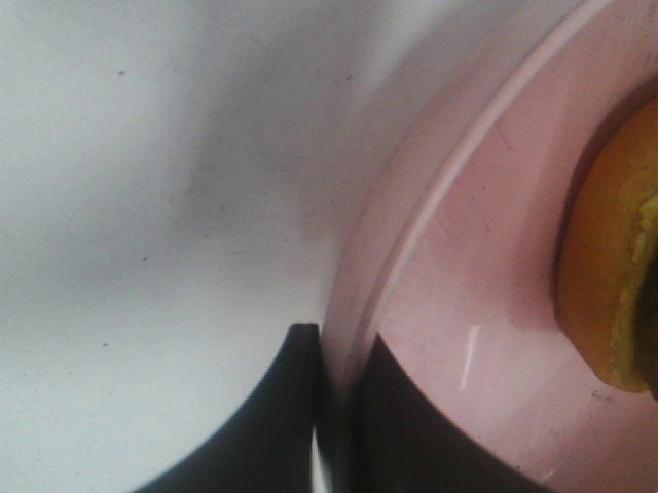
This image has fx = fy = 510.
What's the 3D distance the pink plate at (x=483, y=236) to the surface at (x=442, y=346)? A rough figure will do. Spell it out.
three centimetres
Which sits in front relative to the camera, the surface at (x=326, y=222) or the pink plate at (x=483, y=236)?
the pink plate at (x=483, y=236)
Measure how much further back the surface at (x=191, y=333) is relative to the surface at (x=476, y=461). A rough figure will do. Spell it out.
eight centimetres
Identify the one closer to the camera: the surface at (x=467, y=244) or the surface at (x=326, y=454).
the surface at (x=326, y=454)
Distance of the surface at (x=191, y=333) relative to the surface at (x=326, y=454)? A rough figure will do. Spell it out.
seven centimetres
So how far away from us is the surface at (x=414, y=320) in this picture? A rough figure will do. Spell it out.
twelve centimetres
